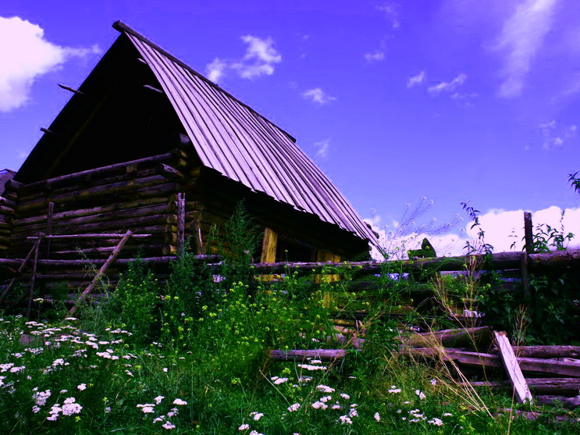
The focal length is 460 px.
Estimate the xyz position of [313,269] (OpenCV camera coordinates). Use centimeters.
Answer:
(31, 68, 606)

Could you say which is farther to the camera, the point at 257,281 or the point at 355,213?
the point at 355,213

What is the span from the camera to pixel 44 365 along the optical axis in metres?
3.80

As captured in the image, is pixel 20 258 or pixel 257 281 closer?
pixel 257 281

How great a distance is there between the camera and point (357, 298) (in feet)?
18.9

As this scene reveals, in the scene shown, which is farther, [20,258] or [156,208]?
[20,258]

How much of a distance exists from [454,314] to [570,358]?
3.96ft

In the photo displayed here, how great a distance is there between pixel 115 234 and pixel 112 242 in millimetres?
805

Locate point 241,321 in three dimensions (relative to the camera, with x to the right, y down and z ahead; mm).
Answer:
(-527, 1134, 5054)

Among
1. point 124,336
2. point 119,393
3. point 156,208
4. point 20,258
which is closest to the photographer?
point 119,393

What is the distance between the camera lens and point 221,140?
372 inches

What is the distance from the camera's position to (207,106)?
1086cm

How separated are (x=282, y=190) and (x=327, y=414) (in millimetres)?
7222

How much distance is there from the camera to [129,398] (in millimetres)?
3153

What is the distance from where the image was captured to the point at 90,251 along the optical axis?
9676 mm

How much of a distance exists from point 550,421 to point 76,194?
32.8ft

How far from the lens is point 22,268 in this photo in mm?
8981

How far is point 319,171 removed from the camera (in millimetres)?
15527

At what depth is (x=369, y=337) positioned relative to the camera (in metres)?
4.09

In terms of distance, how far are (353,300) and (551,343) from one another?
2.10 metres

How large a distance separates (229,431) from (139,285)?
14.4 ft

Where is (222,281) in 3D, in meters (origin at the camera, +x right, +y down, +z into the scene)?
(-0.93, 0.89, 6.41)

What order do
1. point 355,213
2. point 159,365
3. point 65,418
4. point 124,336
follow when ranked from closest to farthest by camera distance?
point 65,418, point 159,365, point 124,336, point 355,213
